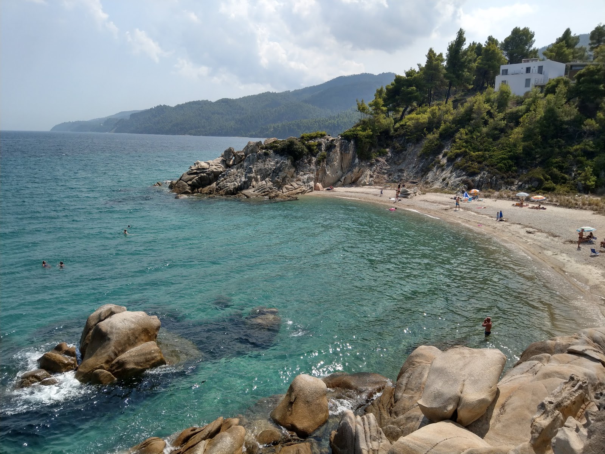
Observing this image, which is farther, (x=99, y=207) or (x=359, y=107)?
(x=359, y=107)

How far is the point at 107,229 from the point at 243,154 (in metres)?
32.6

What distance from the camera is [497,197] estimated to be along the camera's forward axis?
5178 centimetres

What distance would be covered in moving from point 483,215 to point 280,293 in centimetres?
3115

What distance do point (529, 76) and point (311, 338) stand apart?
77.2 metres

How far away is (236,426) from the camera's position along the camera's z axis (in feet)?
40.5

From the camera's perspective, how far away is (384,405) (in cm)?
1376

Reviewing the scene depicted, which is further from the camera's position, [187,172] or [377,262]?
[187,172]

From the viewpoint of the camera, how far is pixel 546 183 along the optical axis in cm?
5022

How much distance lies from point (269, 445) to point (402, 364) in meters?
7.75

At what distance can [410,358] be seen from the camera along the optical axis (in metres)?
15.2

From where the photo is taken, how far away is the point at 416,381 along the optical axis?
1352 cm

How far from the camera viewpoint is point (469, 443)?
27.0ft

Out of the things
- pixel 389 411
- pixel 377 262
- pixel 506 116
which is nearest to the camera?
pixel 389 411

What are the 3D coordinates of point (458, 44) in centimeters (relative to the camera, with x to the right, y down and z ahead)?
(3310, -3879, 7650)

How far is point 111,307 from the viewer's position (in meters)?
18.6

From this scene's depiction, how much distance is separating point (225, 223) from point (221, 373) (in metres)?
28.1

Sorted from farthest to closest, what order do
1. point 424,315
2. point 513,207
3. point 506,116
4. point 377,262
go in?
point 506,116 → point 513,207 → point 377,262 → point 424,315

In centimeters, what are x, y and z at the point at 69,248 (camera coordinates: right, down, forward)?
(-2118, 194, 3281)

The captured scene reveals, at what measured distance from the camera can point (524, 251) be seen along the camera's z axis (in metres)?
32.8

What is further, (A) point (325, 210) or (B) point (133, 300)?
(A) point (325, 210)

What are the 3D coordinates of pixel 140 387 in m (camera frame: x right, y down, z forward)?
(-7.07, 7.00, 15.76)

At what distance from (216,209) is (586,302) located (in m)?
41.5
